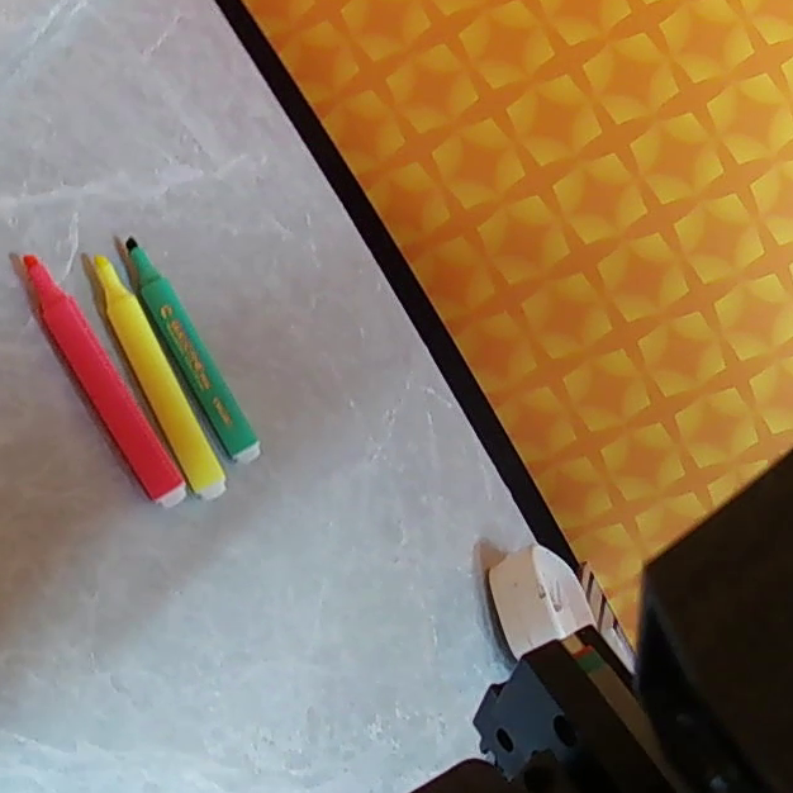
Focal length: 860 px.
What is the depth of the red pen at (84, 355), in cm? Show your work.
Actual size ≈ 12.4 cm
Opposite edges: (23, 257), (177, 503)
Size in pixels = √((177 - 23)² + (503 - 257)²) = 290 px
Depth = focal length × actual size / size in pixels = 860 × 12.4 / 290 = 36.8 cm
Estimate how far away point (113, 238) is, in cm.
40.6
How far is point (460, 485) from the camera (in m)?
0.621
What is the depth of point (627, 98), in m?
0.634
